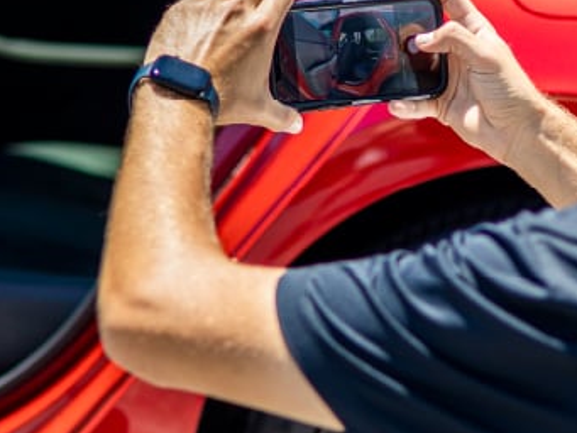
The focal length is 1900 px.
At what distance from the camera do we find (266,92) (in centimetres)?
164

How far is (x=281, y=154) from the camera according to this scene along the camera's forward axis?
2382 mm

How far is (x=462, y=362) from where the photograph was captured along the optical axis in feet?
4.12

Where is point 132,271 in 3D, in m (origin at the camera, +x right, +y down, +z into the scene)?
(-0.11, 0.04, 1.34)

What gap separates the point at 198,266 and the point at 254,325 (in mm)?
62

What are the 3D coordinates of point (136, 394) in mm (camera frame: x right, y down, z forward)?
(-194, 226, 2439)

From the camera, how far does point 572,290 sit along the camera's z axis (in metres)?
1.22

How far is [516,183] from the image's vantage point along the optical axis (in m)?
2.40

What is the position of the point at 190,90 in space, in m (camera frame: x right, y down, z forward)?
(-0.08, -0.10, 1.47)

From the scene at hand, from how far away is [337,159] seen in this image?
2.36 m

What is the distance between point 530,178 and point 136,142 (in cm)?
48

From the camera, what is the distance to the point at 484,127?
5.81 ft

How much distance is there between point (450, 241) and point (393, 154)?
3.40 feet

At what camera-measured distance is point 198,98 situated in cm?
147

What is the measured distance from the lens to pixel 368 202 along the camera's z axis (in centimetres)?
237

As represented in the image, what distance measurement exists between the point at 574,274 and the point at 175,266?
11.2 inches
